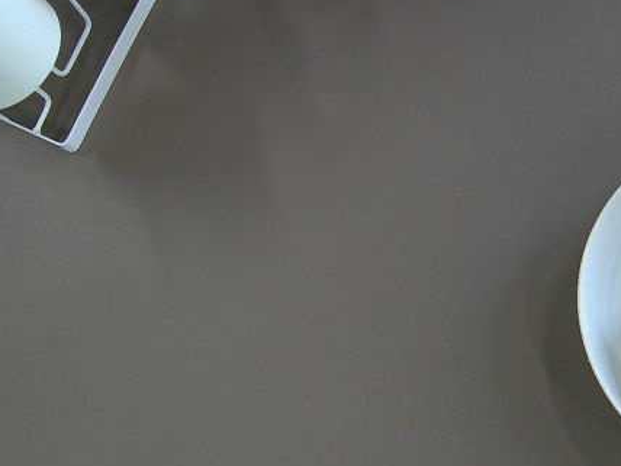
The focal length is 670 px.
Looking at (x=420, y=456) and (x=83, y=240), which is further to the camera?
(x=83, y=240)

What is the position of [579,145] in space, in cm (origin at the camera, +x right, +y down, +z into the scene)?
(16.0, -5.2, 39.9)

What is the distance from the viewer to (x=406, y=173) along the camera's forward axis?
41.6 cm

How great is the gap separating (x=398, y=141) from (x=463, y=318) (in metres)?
0.117

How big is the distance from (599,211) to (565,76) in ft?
0.283

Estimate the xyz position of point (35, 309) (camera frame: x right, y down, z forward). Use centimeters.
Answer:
(-17.6, 5.0, 44.2)

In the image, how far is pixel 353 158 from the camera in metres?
0.424

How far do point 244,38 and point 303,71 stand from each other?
0.048m

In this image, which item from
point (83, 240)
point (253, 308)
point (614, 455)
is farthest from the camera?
point (83, 240)

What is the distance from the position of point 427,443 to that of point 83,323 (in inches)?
8.94

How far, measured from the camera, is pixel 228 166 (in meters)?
0.439

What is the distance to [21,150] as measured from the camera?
0.469m

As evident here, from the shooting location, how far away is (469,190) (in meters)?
0.406

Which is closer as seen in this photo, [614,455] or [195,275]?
[614,455]

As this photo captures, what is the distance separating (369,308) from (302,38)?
181 millimetres

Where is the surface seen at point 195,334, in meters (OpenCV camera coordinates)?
(-0.071, 0.063, 0.419)

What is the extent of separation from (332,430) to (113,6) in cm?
30.8

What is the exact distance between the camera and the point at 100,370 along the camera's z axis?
425 millimetres

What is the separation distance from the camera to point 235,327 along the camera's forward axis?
0.415 metres

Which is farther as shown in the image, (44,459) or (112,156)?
(112,156)

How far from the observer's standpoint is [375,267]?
40.7 centimetres

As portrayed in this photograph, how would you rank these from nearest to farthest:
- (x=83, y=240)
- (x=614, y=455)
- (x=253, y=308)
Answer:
(x=614, y=455), (x=253, y=308), (x=83, y=240)

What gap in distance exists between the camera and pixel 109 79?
46.6cm
